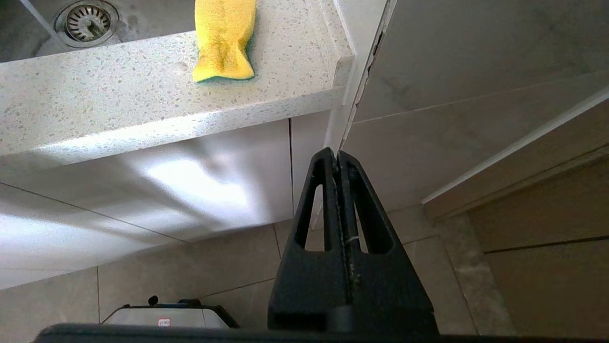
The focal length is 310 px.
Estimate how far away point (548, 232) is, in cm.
80.8
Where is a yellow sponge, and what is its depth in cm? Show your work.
Pixel: (225, 17)
Edge pixels: (197, 40), (247, 41)
Apparent size = √((247 - 197)² + (41 - 40)²) = 50 px
Real size ≈ 5.0 cm
Distance from the camera = focal length · real size / apparent size = 310 · 5.0 / 50 = 31.0 cm
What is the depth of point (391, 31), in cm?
22.4
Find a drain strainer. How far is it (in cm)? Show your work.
Pixel: (85, 20)
Edge pixels: (54, 23), (116, 23)
Apparent size = 116 - 54 = 62 px
Real size ≈ 12.4 cm
Distance from the camera = focal length · real size / apparent size = 310 · 12.4 / 62 = 62.0 cm
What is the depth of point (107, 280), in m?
1.11
